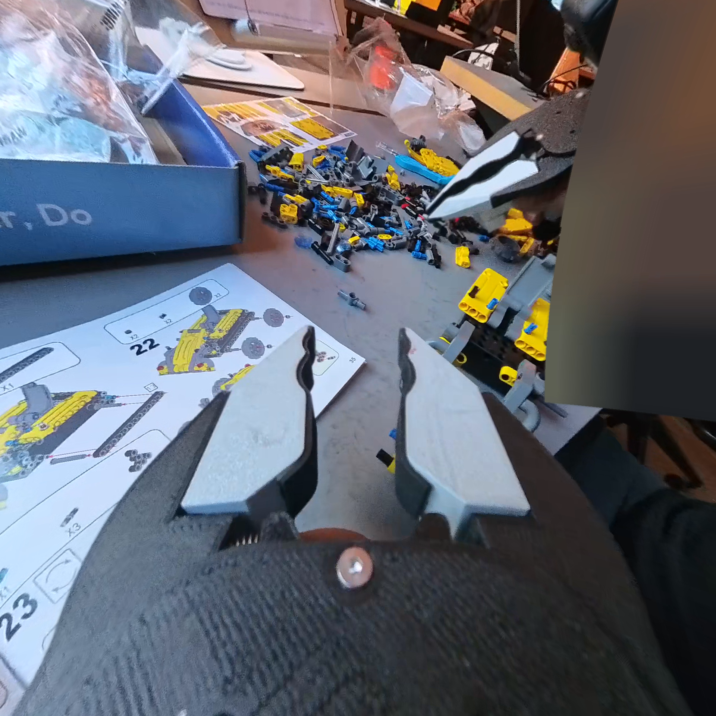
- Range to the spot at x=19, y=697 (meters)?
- Estimated at 0.087m.
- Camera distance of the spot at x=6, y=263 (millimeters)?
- Somewhere near 162mm.
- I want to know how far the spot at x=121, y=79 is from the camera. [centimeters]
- The camera is 22.8cm from the spot at x=121, y=79.
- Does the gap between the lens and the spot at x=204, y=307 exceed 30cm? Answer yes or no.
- no
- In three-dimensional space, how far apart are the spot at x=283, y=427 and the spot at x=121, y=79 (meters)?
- I'd say 0.316m.
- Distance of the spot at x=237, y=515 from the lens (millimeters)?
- Roughly 62mm from the viewpoint.
